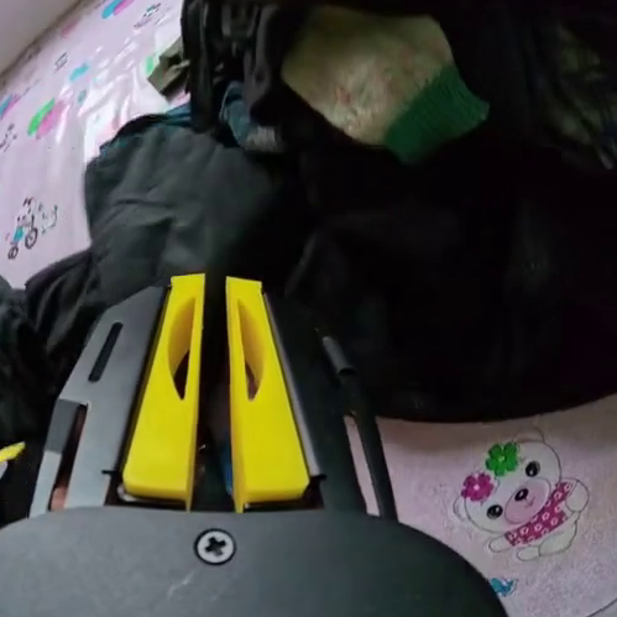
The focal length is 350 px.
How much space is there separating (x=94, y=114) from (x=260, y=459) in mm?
942

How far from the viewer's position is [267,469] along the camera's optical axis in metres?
0.07

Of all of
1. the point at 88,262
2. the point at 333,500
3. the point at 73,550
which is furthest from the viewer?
the point at 88,262

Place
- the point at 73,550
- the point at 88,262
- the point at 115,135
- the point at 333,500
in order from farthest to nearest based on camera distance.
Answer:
the point at 115,135, the point at 88,262, the point at 333,500, the point at 73,550

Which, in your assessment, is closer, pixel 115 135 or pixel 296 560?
pixel 296 560

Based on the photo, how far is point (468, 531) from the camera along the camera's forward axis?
29.5cm

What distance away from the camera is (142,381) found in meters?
0.07

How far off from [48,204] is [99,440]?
2.764 feet

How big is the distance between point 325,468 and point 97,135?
863mm

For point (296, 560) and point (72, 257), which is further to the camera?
point (72, 257)

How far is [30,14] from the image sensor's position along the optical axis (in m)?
0.99

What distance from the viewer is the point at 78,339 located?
410 millimetres

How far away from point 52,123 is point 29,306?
2.259 ft

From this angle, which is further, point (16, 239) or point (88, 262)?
point (16, 239)

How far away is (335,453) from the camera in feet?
0.23

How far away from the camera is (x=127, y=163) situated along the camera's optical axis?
19.05 inches

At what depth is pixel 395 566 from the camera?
49 mm

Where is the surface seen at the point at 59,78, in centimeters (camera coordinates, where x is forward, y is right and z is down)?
(82.8, -82.8, -82.4)

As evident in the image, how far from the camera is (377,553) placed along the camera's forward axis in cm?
5.0

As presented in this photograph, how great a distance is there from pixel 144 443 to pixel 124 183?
1.726ft

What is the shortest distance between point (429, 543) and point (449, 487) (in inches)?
12.49

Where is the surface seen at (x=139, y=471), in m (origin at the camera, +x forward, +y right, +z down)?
(0.057, -0.030, 0.032)

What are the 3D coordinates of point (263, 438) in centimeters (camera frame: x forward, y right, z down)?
(7.0, -0.8, 2.7)
